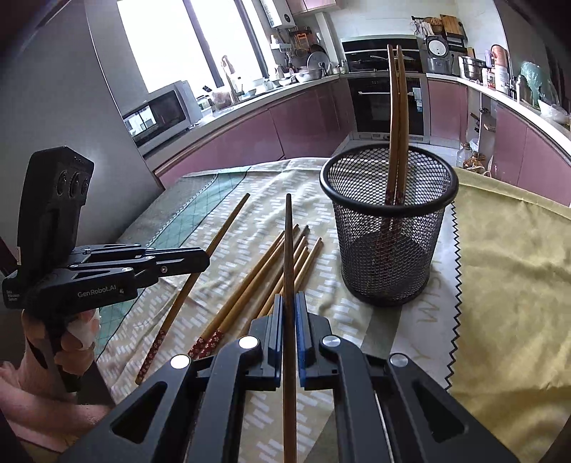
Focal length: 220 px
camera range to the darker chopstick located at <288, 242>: 6.2 in.
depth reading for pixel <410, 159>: 5.4 in.
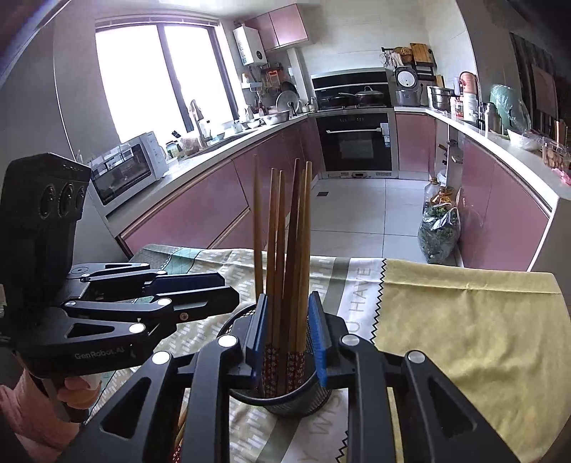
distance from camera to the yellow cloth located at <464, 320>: 7.5 in.
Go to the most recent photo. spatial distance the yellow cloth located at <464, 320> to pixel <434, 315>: 1.7 in.
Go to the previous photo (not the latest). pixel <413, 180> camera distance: 5.5 in.
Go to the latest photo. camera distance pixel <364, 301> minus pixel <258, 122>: -60.0 in.
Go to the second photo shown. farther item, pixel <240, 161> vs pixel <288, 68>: Pixel <288, 68>.
